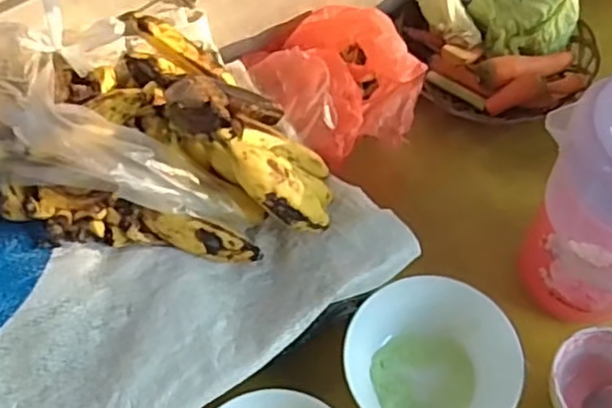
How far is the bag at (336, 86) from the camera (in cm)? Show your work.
Opposite edges: (303, 17), (400, 142)
Real span ≈ 15.5 cm
Span in pixels = sqrt((400 - 303)^2 + (142 - 17)^2) = 158 px
Focal length ≈ 690 px
Depth = focal length * real span / span in pixels = 690 * 15.5 / 158 = 67.7 cm
